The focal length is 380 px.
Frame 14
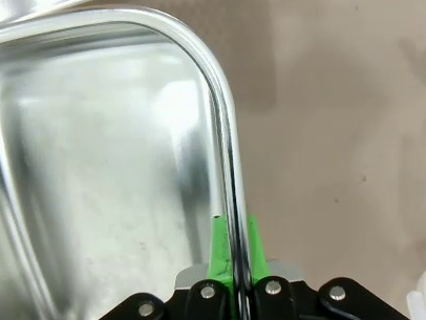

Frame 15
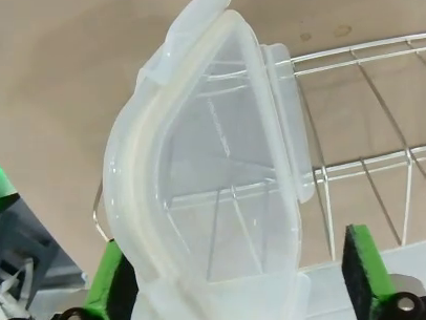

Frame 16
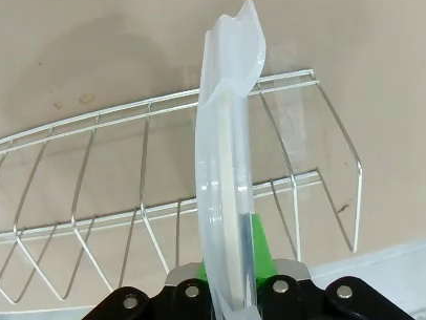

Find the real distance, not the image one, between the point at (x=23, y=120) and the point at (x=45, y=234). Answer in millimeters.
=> 114 millimetres
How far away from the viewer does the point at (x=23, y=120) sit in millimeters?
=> 256 millimetres
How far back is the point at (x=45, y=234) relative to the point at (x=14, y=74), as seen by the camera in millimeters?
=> 81 millimetres
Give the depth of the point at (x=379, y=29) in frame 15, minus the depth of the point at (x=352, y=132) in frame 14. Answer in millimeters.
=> -52 millimetres
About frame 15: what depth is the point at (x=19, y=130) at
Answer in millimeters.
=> 269 millimetres
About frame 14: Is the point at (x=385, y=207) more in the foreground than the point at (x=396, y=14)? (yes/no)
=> No
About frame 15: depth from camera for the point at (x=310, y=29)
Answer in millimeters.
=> 214 millimetres
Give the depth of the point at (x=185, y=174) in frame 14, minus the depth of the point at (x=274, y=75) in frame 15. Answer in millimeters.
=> 41 millimetres
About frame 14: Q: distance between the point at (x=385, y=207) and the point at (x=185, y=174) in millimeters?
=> 155 millimetres
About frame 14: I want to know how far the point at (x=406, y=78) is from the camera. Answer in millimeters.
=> 244 millimetres
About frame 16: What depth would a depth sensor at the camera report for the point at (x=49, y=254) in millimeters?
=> 333 millimetres
